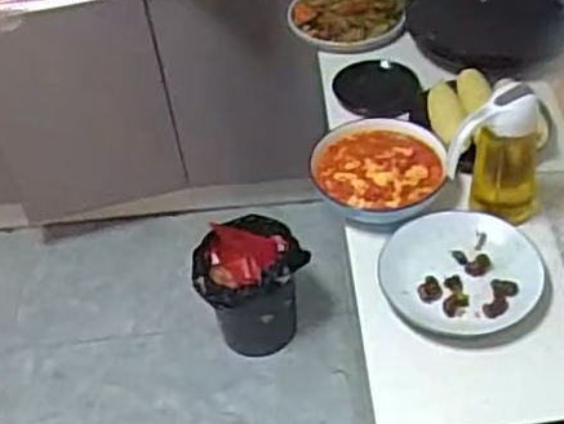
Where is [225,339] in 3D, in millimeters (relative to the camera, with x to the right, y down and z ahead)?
(-147, 333, 2169)

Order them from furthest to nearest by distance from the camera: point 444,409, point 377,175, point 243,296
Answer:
point 243,296
point 377,175
point 444,409

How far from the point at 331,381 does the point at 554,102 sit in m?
1.038

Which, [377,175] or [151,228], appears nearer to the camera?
[377,175]

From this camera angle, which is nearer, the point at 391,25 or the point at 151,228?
the point at 391,25

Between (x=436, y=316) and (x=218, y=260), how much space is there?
109.9 centimetres

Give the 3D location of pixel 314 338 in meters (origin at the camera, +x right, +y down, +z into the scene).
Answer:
(0.086, 0.331, 2.161)

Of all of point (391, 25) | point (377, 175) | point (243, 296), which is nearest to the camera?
point (377, 175)

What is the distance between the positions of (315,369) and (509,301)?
1.144 meters

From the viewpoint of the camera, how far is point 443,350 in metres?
0.992

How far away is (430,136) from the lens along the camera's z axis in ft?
4.023

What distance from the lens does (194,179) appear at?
8.469 ft

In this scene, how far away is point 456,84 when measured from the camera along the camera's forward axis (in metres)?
1.384

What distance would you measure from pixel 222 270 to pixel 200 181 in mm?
607

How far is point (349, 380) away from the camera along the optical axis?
2.045 metres

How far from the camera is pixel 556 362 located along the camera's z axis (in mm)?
949

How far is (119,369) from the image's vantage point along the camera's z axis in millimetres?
2200

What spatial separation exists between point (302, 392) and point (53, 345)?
2.275 feet

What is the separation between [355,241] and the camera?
3.758 ft

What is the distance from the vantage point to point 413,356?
0.992 metres

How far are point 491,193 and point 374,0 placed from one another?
49.3 centimetres

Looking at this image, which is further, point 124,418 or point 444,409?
point 124,418

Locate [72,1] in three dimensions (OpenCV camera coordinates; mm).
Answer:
(-509, -514, 2052)
